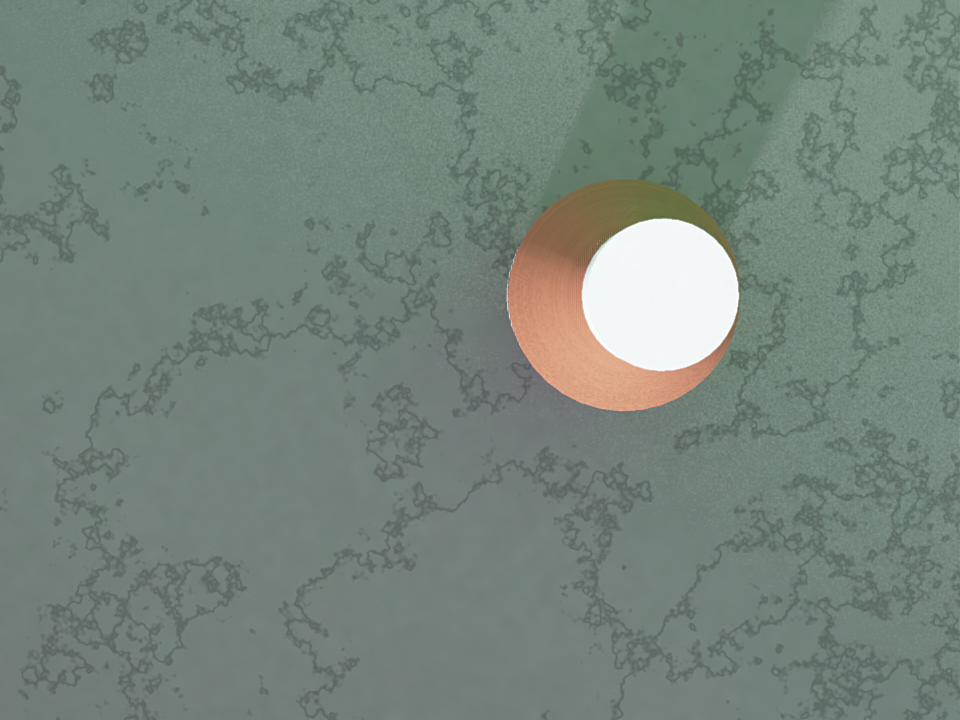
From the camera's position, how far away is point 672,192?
1.293 feet

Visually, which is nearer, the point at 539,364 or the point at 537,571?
the point at 539,364

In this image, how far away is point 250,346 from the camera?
1.767ft

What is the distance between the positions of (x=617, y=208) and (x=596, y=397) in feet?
0.163

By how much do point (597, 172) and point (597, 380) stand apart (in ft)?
0.563

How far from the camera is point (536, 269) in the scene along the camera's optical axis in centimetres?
38.2

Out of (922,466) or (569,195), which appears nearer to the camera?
(569,195)

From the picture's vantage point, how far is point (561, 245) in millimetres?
373

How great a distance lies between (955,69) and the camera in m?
0.532

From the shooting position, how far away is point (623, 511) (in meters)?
0.539

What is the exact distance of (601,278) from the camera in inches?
12.03

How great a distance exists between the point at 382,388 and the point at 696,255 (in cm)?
24.8

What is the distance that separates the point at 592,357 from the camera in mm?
366

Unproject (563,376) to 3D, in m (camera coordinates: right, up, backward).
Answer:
(0.021, -0.004, -0.389)

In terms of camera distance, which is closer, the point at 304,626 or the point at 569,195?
the point at 569,195

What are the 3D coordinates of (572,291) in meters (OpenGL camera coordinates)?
(0.021, 0.016, -0.352)

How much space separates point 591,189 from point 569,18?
158 mm

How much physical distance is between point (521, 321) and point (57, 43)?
23.5 cm

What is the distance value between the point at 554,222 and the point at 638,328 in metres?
0.087

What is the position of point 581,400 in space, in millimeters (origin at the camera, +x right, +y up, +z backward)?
(26, -10, -398)

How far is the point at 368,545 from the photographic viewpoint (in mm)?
541
